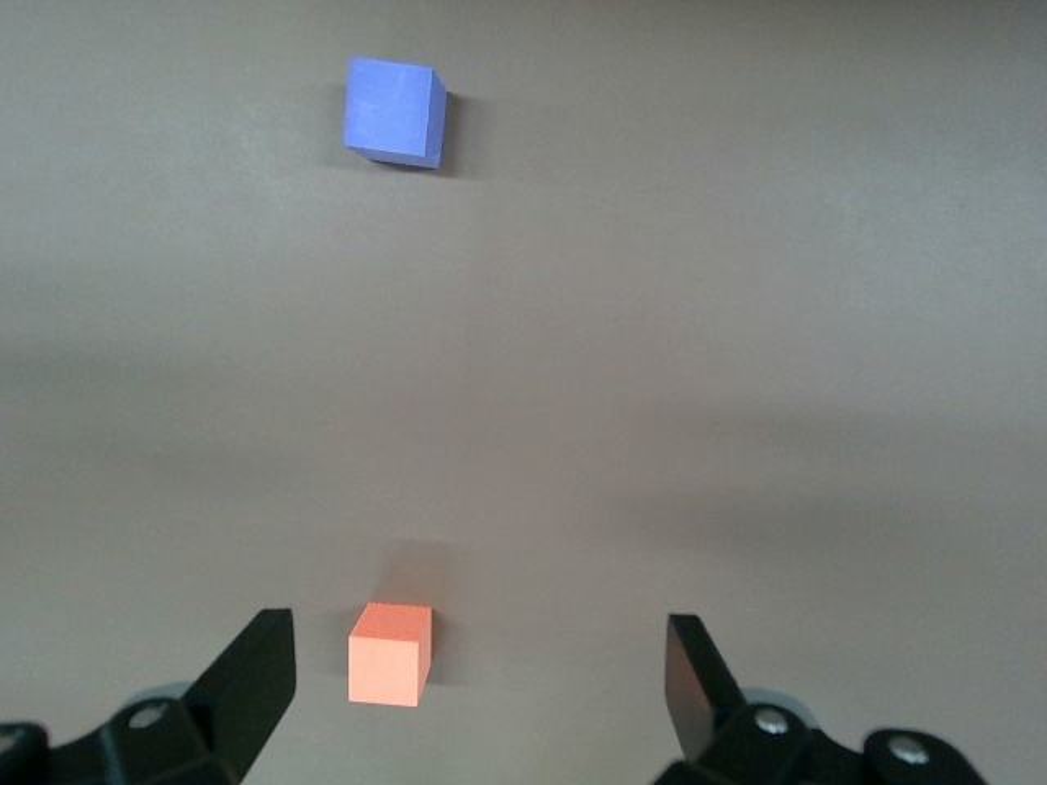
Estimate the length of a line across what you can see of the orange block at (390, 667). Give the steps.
Real span ~ 8.4 cm
Opposite edges: (390, 604), (390, 704)
Span in pixels = 704 - 604 = 100 px
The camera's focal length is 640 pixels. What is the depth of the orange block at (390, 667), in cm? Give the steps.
Depth = focal length * real span / span in pixels = 640 * 8.4 / 100 = 53.8 cm
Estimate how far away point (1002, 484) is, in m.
0.544
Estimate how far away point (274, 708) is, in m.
0.138
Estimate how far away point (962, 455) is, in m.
0.540
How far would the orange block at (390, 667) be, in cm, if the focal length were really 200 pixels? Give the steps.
Depth = focal length * real span / span in pixels = 200 * 8.4 / 100 = 16.8 cm
